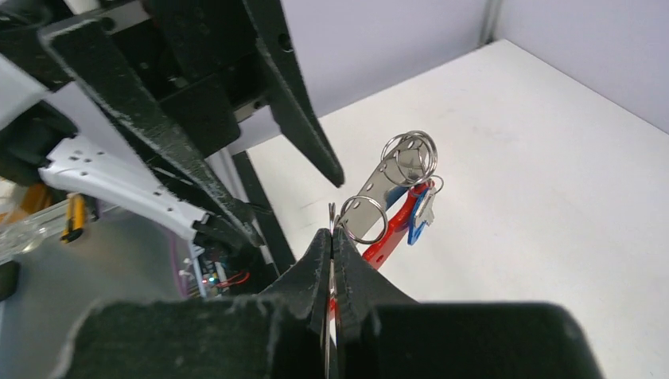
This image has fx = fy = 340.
[request] Estimate depth: the spot at pixel <220, 61>.
[reply] 18.8 cm
[request] Estimate depth: the spot at pixel <234, 179>.
[reply] 70.9 cm
[request] Estimate depth: the spot at pixel <87, 232>.
[reply] 67.7 cm
[request] Estimate depth: the spot at pixel <457, 280>.
[reply] 51.6 cm
[request] Estimate depth: the spot at pixel <492, 167>.
[reply] 63.3 cm
